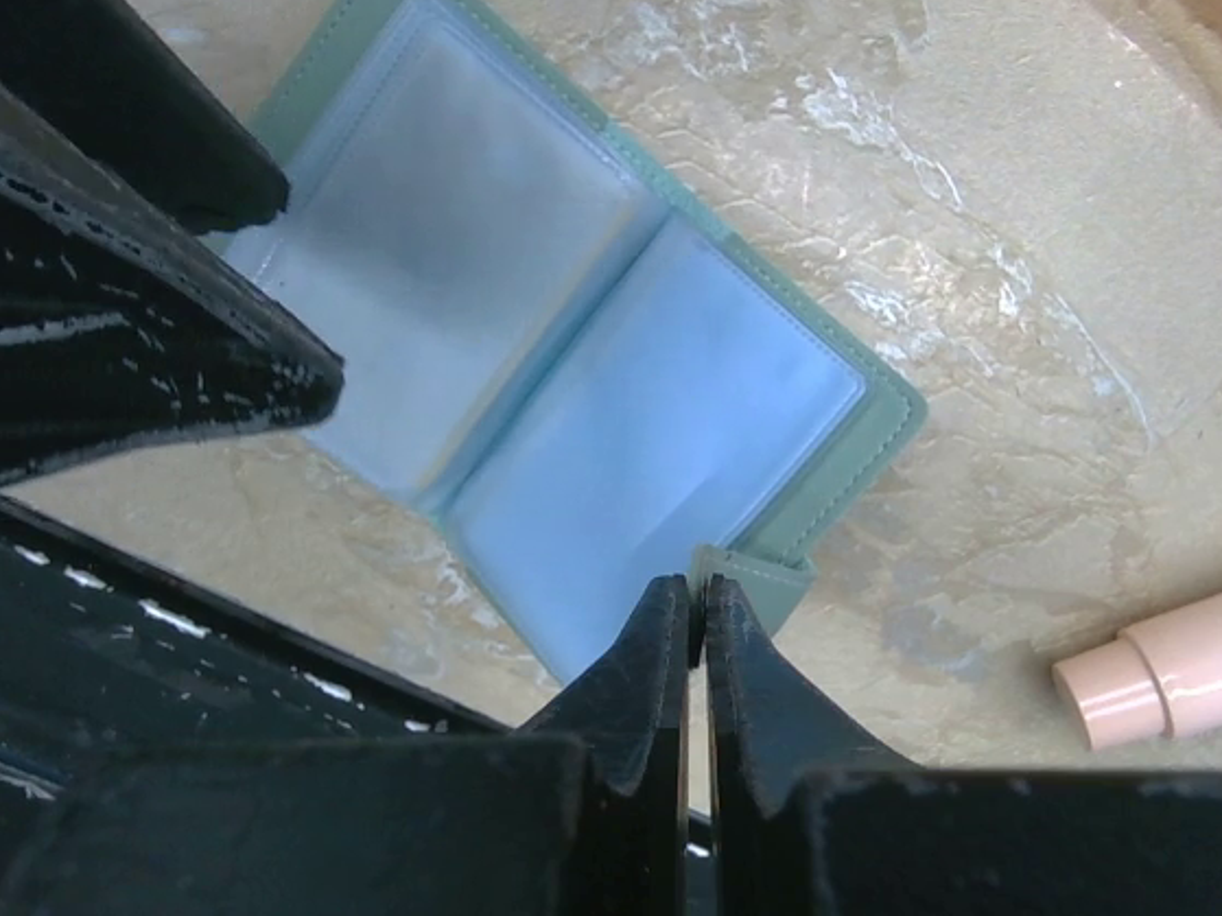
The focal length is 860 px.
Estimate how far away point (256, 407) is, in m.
0.13
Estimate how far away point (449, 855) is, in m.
0.03
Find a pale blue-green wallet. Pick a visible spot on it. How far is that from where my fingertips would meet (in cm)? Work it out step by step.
Where the fingertips would meet: pixel (699, 600), depth ≈ 14.9 cm
Pale blue-green wallet: pixel (591, 383), depth ≈ 18.7 cm
Forward = object depth - fingertip depth = 18.7 - 14.9 = 3.8 cm
Right of the fingertips ≈ -2.4 cm
Down from the fingertips ≈ -4.2 cm
Straight-line distance = √(forward² + right² + down²) = √(3.8² + (-2.4)² + (-4.2)²) = 6.2 cm
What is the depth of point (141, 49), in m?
0.13
